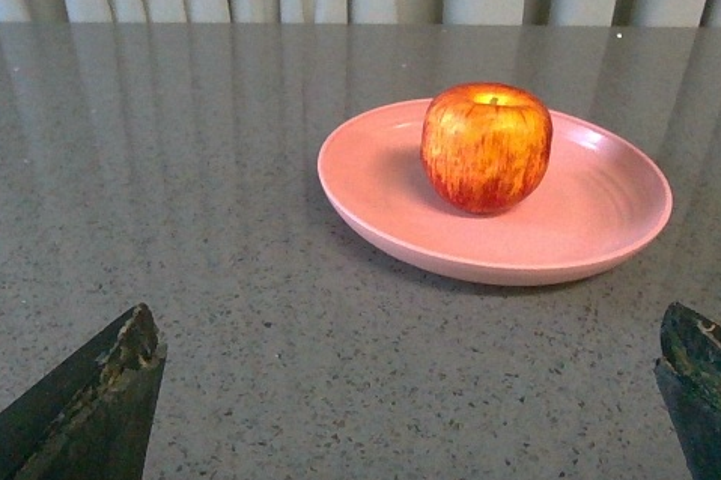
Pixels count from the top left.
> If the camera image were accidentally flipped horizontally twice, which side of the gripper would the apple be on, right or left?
Right
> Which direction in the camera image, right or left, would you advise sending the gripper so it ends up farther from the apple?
Left
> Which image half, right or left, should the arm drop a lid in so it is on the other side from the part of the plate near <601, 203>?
Left
